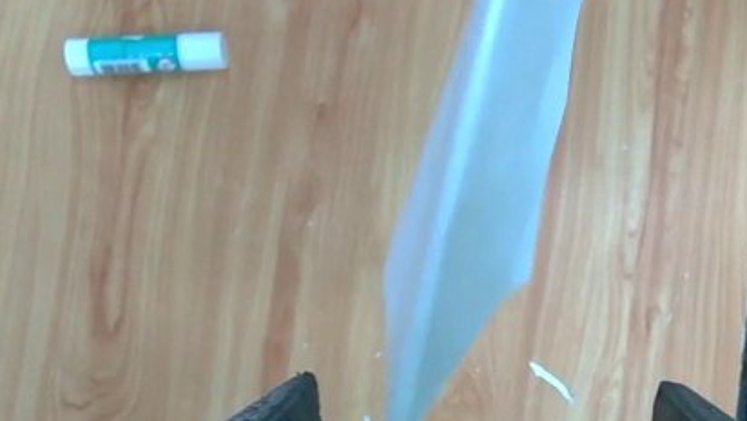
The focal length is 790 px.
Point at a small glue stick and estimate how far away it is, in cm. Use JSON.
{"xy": [165, 53], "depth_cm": 41.8}
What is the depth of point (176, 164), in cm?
43.4
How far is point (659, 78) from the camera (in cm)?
46.3
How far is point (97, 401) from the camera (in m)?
0.425
